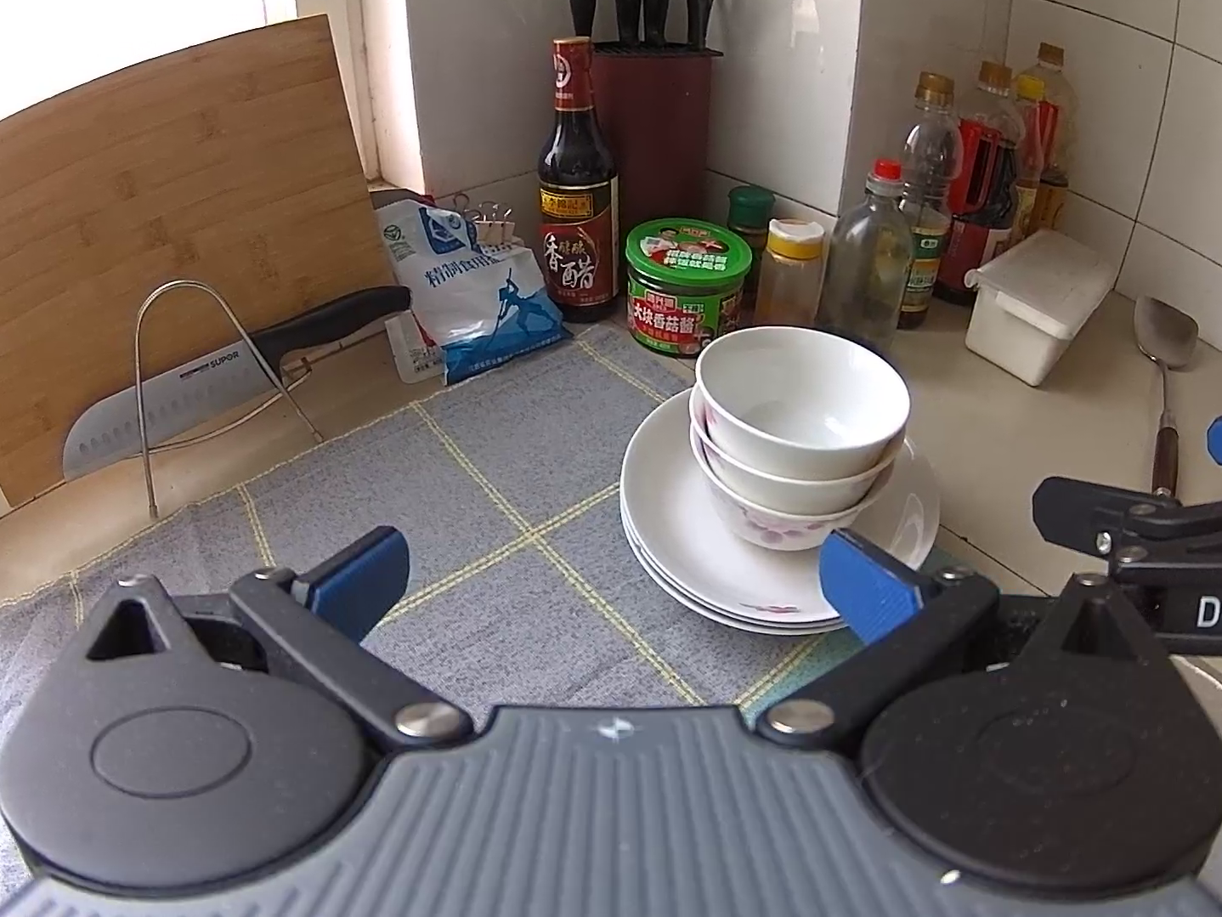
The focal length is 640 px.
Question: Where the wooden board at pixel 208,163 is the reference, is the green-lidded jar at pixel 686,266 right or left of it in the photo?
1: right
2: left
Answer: 1

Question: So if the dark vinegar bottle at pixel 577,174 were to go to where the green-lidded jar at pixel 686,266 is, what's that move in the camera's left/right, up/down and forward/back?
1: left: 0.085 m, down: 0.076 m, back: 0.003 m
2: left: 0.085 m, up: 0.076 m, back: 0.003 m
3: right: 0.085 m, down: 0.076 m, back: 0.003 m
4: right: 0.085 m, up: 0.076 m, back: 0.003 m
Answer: 3

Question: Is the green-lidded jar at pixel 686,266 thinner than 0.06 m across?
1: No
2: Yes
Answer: 1

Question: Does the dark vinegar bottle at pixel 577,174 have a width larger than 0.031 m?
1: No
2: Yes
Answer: 2

